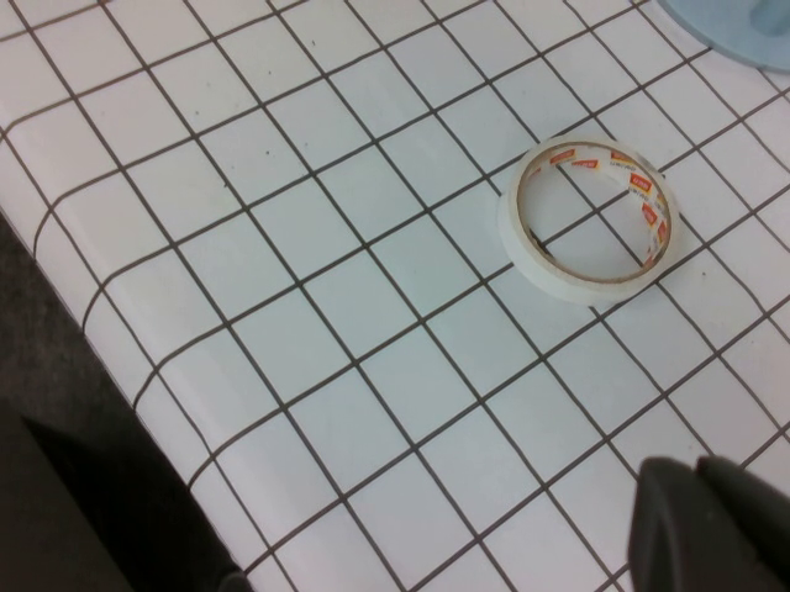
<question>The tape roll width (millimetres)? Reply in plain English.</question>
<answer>88 mm or so.</answer>
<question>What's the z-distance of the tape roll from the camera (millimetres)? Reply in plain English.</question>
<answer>Somewhere near 397 mm.</answer>
